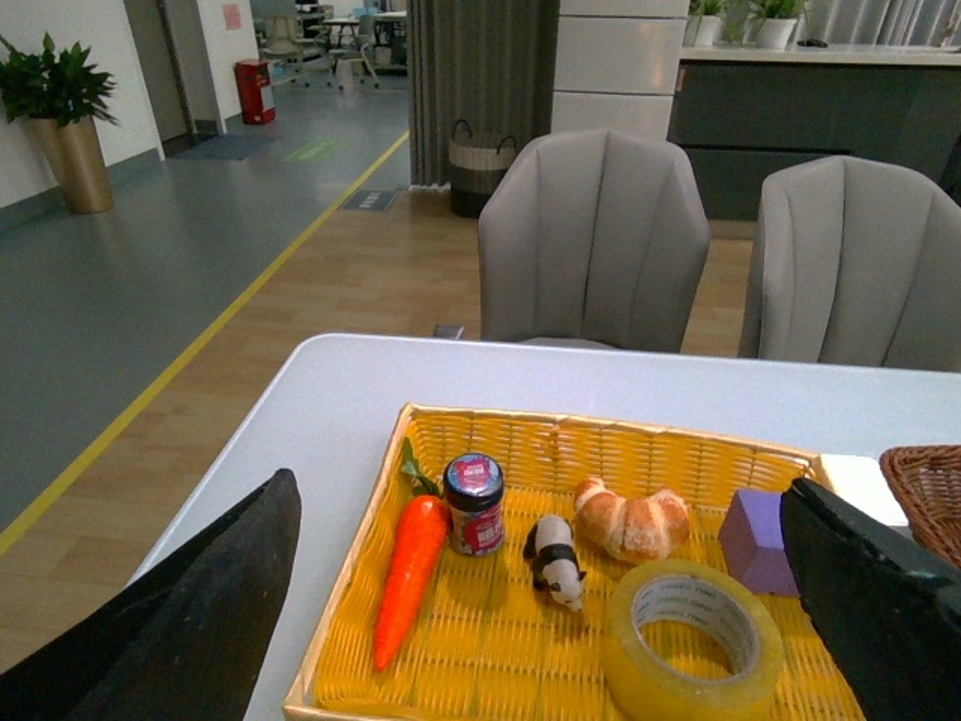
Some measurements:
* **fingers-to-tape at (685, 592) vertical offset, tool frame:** 28.6 centimetres down.
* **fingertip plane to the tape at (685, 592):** 21.4 centimetres.
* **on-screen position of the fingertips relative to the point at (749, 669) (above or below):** Above.
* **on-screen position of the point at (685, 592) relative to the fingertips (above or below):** Below.
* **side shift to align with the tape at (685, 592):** 14.0 centimetres to the right.
